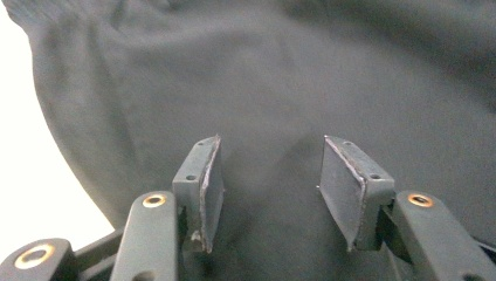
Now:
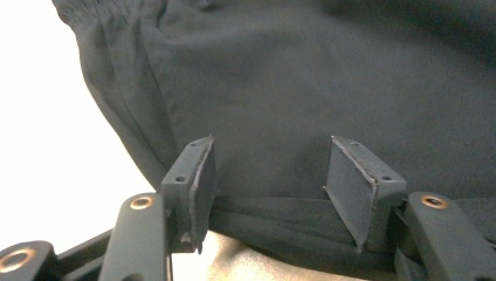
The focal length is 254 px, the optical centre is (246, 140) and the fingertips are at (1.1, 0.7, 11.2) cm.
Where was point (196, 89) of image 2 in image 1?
[155, 90]
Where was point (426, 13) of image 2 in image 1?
[376, 13]
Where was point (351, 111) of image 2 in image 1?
[314, 114]
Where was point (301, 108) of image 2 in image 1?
[266, 111]
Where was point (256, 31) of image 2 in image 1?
[216, 31]
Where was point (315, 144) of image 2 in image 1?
[289, 145]
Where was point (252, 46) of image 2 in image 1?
[212, 46]
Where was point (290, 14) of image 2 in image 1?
[250, 14]
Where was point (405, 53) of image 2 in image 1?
[359, 52]
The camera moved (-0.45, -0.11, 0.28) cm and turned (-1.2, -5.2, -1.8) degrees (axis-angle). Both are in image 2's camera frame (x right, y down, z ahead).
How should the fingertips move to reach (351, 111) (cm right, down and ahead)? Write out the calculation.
Match in image 1: (314, 114)
Lens distortion: small
With the camera's turn undone = (314, 114) rotated by (1.2, 5.2, 1.8) degrees = (340, 110)
Parallax in x = 340 − 351 = -11 px
Pixels from centre = 340 − 246 = 94 px
Depth = (focal length × move right − pixels from centre × move ahead) ÷ parallax = (254 × (-0.45) − 94 × 0.28) ÷ (-11) = (-114.3 − 26.32) ÷ (-11) = -140.62 ÷ (-11) = 12.8 cm
Right of the camera = (x − centre x) × depth ÷ focal length = (351 − 246) × 12.8 ÷ 254 = 5.3 cm
Down from the camera = (y − centre y) × depth ÷ focal length = (111 − 140) × 12.8 ÷ 254 = -1.5 cm
From the fingertips = (right, down, depth) − fingertips = (5.3, -1.5, 12.8) − (1.1, 0.7, 11.2) = (4.2, -2.2, 1.6) cm
Is that point where the fingertips would close? no
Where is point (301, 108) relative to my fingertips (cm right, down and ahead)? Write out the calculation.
Match in image 1: (266, 111)
Lens distortion: small
With the camera's turn undone = (266, 111) rotated by (1.2, 5.2, 1.8) degrees = (291, 106)
Parallax in x = 291 − 301 = -10 px
Pixels from centre = 291 − 246 = 45 px
Depth = (focal length × move right − pixels from centre × move ahead) ÷ parallax = (254 × (-0.45) − 45 × 0.28) ÷ (-10) = (-114.3 − 12.6) ÷ (-10) = -126.9 ÷ (-10) = 12.7 cm
Right of the camera = (x − centre x) × depth ÷ focal length = (301 − 246) × 12.7 ÷ 254 = 2.8 cm
Down from the camera = (y − centre y) × depth ÷ focal length = (108 − 140) × 12.7 ÷ 254 = -1.6 cm
From the fingertips = (right, down, depth) − fingertips = (2.8, -1.6, 12.7) − (1.1, 0.7, 11.2) = (1.7, -2.3, 1.5) cm
Is that point where the fingertips would close? no
